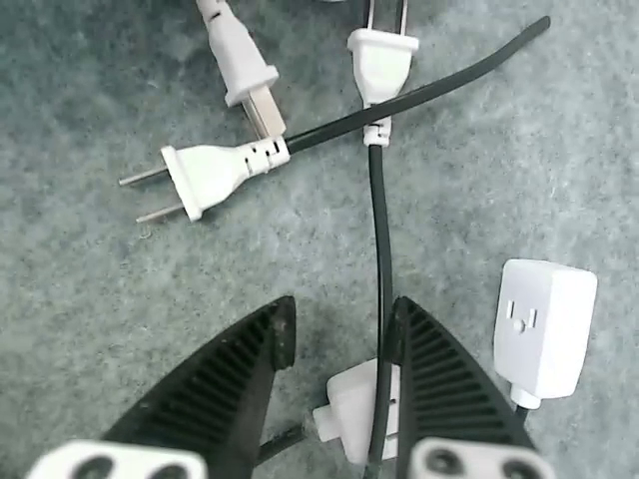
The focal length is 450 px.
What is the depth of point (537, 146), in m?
0.189
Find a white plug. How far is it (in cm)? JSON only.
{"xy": [546, 298], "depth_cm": 16.3}
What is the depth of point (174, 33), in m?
0.145
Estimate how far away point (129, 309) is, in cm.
14.7
